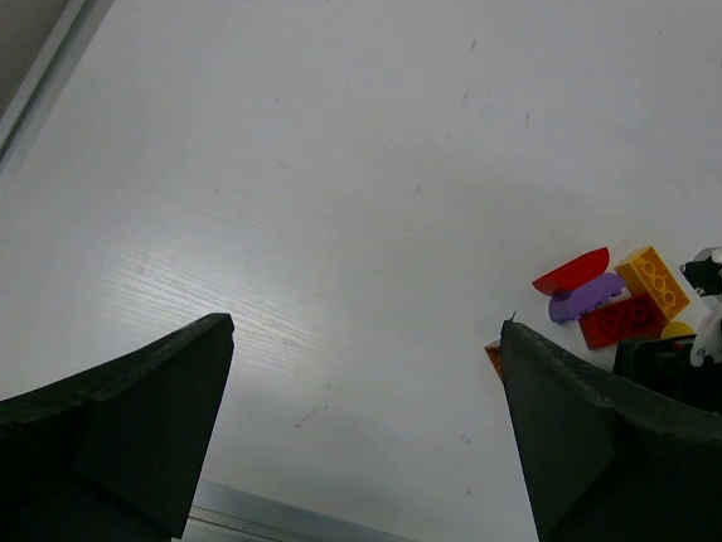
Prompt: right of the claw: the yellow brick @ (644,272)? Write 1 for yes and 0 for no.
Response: 1

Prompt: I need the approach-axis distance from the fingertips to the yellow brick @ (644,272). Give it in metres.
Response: 0.20 metres.

